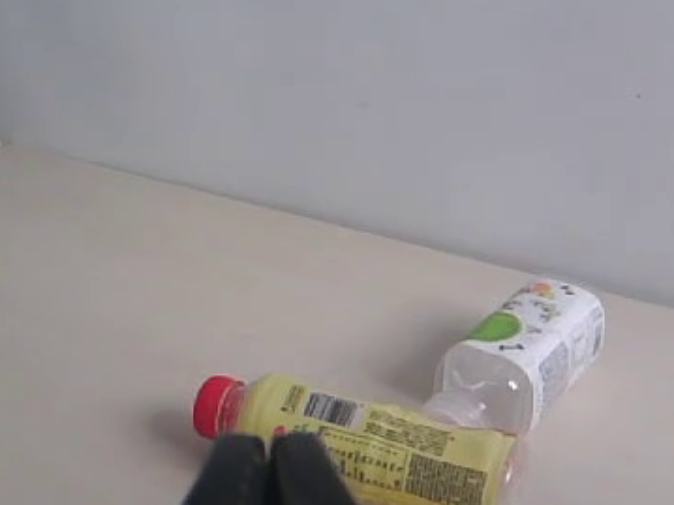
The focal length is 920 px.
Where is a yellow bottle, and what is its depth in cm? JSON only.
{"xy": [412, 464], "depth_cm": 51.3}
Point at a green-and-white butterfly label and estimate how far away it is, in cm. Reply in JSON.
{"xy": [547, 329], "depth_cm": 61.0}
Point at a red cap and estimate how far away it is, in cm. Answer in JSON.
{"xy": [213, 404], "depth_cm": 57.8}
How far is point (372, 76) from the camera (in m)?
0.817
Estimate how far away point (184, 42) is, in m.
0.920
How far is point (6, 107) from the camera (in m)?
1.126
